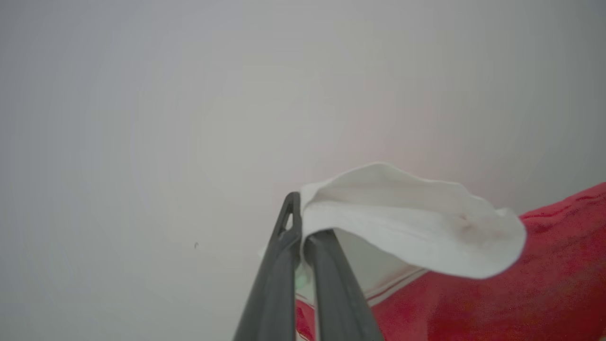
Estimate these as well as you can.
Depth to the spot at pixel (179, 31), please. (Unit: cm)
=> About 27.2 centimeters from the camera.
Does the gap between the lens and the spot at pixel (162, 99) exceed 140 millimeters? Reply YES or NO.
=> YES.
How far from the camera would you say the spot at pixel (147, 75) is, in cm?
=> Estimated at 27.7 centimeters.
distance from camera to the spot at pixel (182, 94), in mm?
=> About 283 millimeters.
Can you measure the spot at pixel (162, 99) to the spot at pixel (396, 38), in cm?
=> About 29.8 centimeters apart.
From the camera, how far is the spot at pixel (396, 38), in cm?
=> Approximately 28.5 centimeters.
